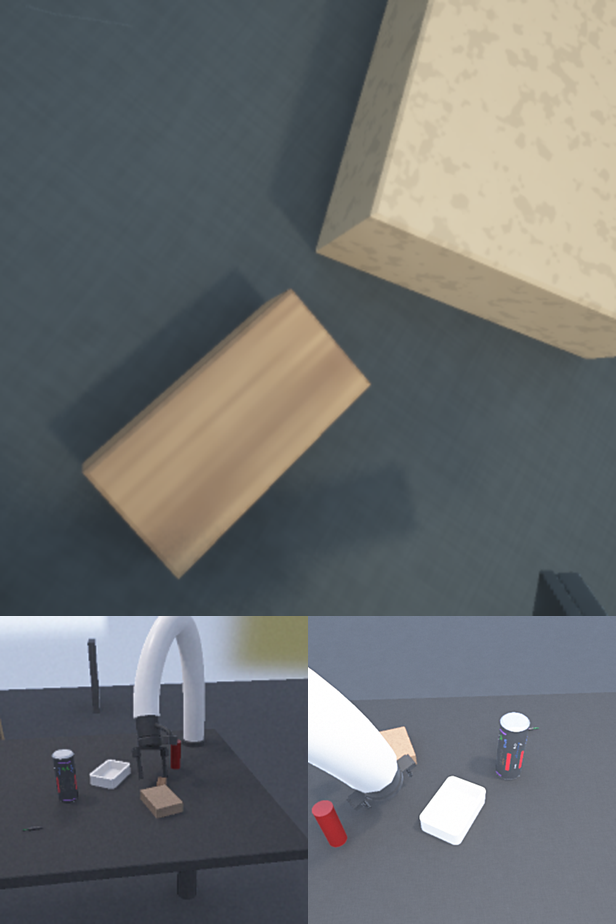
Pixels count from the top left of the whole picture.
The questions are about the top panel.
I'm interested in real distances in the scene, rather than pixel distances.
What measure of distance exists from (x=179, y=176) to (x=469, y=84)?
0.059 m

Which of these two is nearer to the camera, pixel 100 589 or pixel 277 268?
pixel 100 589

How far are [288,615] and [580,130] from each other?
0.366 feet

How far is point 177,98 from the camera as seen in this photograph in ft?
0.418

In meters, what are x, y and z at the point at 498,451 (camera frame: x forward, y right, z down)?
(0.142, 0.043, 0.032)

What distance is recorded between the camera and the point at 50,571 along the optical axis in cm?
10.6

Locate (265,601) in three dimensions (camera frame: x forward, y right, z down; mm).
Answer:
(119, -8, 57)

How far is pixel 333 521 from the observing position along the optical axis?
12.6 centimetres

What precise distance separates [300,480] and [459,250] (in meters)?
0.055

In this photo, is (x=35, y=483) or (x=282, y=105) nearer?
(x=35, y=483)

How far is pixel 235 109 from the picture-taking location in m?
0.132

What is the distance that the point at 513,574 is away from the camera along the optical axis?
138 mm

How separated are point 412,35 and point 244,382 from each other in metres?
0.074

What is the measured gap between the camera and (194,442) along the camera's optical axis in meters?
0.101

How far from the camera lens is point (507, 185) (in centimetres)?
11.8

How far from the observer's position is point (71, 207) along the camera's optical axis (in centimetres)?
11.7
